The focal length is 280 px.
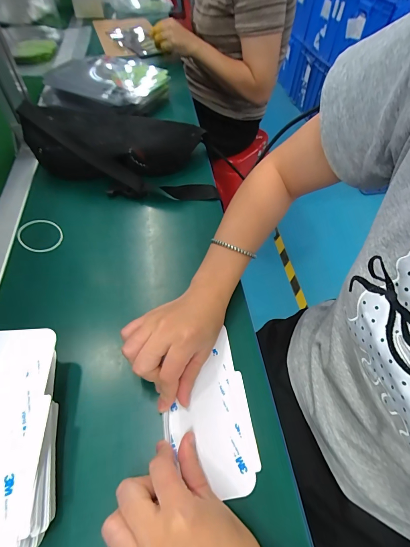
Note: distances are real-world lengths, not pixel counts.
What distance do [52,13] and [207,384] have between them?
1054 millimetres

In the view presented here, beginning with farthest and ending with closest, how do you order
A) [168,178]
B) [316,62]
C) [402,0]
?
1. [316,62]
2. [402,0]
3. [168,178]

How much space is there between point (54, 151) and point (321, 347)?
1.538 feet

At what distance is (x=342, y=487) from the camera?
32.7cm

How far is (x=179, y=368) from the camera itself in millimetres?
258

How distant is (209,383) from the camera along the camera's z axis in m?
0.293

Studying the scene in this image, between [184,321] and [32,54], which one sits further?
[32,54]

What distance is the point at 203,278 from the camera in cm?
32.8

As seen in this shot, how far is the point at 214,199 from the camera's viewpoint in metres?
0.454

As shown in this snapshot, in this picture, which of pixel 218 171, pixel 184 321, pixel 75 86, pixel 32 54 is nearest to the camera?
pixel 184 321

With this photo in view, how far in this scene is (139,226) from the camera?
0.419m

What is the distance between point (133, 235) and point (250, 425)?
0.931 ft

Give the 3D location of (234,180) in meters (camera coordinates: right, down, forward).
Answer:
(0.103, -0.323, 0.988)

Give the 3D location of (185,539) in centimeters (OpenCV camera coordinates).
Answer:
(-1.3, 16.9, 18.1)

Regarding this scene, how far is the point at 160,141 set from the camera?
1.480 ft

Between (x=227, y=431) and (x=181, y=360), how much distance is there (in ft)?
0.274

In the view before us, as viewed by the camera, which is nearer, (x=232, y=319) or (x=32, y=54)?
(x=232, y=319)

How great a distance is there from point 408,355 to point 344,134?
19.7 centimetres

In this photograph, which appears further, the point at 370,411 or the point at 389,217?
the point at 370,411

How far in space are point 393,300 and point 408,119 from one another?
135 millimetres

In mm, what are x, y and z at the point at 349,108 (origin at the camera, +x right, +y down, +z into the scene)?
(127, -146, 251)

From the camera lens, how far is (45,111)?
17.27 inches

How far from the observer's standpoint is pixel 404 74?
203 millimetres
